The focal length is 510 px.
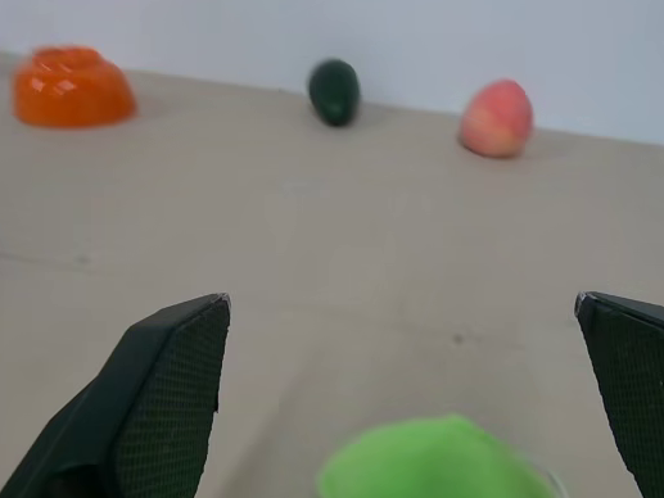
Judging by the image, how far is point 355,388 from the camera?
220mm

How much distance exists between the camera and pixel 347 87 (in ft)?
1.77

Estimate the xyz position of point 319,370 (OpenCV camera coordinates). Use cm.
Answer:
(-0.5, 5.5, 23.0)

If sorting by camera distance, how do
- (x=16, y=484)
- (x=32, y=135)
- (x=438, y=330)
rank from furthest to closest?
(x=32, y=135), (x=438, y=330), (x=16, y=484)

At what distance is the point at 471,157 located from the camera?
1.633 ft

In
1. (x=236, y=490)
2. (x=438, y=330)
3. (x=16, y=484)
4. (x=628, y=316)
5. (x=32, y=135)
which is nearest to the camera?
(x=16, y=484)

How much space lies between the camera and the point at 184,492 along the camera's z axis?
2.94 inches

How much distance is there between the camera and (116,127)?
1.626ft

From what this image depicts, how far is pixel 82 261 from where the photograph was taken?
0.30m

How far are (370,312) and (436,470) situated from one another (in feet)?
0.38

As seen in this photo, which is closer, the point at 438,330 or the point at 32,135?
the point at 438,330

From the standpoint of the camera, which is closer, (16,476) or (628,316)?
(16,476)

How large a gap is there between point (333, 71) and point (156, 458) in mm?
530

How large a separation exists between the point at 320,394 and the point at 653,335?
158mm

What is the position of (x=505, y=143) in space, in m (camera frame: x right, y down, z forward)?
(0.168, -0.102, 0.484)

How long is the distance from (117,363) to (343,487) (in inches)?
4.77

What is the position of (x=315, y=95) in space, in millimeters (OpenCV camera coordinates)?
(-17, -163, 544)

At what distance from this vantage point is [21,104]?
488 millimetres

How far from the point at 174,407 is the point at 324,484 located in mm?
117

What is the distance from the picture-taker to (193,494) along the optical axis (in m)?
0.08

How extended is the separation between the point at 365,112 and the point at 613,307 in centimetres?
53.4

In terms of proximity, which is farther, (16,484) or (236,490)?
(236,490)

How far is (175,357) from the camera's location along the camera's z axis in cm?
7.5
